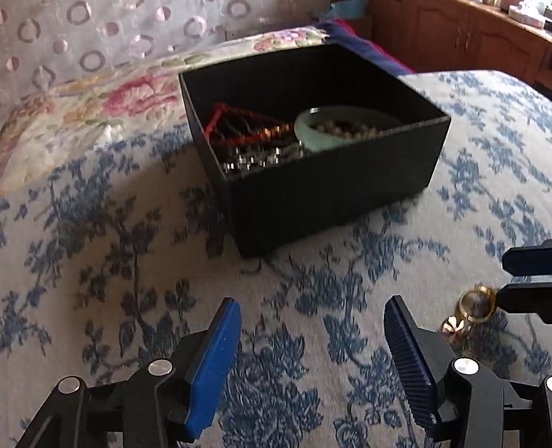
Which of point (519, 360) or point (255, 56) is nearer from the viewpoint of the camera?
point (519, 360)

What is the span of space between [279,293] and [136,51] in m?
2.01

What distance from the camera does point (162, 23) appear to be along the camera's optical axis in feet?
5.19

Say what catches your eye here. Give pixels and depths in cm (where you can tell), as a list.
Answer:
- black open box (341,185): 15.5 cm
- floral pillow (103,106): 93.2 cm
- pale green bangle (322,127)

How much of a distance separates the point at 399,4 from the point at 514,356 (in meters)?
1.83

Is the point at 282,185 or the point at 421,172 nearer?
the point at 282,185

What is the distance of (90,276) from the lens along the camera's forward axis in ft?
0.55

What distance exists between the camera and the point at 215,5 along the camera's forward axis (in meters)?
1.63

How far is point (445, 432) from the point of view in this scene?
57 millimetres

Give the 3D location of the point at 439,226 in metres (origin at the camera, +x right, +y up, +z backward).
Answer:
(0.096, -0.002, -0.175)

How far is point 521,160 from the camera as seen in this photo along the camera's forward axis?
0.702ft

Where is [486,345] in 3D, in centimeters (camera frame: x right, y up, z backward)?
(10.0, -6.0, -12.6)

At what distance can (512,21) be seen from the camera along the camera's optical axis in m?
0.85

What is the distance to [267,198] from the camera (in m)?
0.14

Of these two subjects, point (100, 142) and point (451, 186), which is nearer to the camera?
point (451, 186)

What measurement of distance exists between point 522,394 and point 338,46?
0.25 metres

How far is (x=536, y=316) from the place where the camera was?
130 mm

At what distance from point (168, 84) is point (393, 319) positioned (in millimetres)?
1077
